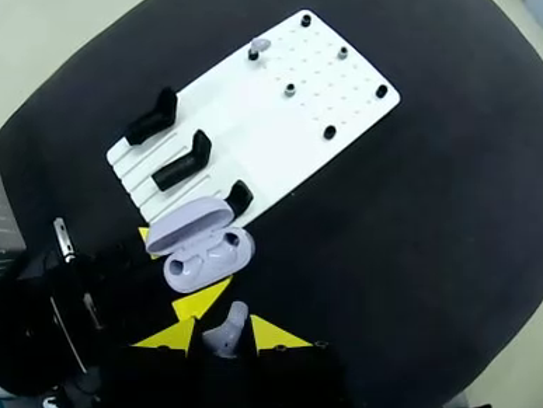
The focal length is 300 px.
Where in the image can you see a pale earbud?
[228,324]

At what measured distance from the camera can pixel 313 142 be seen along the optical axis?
287 mm

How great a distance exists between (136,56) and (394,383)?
49.1 centimetres

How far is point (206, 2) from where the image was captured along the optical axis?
1.052ft

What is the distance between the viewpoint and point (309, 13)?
306 millimetres

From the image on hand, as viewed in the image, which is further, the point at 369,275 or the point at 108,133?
the point at 108,133

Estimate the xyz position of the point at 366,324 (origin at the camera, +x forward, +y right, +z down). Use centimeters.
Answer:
(27.1, 9.9, 11.9)

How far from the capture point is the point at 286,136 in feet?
0.947

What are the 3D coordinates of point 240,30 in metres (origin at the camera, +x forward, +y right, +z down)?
(0.312, -0.031, -0.209)

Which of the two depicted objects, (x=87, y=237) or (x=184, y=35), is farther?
(x=184, y=35)

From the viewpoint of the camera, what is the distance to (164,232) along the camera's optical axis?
0.139m

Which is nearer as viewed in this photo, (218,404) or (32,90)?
(218,404)

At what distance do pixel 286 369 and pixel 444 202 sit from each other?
0.917ft

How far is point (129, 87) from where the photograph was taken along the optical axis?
1.007 ft

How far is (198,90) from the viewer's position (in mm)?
297

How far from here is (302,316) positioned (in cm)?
27.3

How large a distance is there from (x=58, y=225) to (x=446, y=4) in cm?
54.6

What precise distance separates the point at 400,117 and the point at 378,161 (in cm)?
6.2
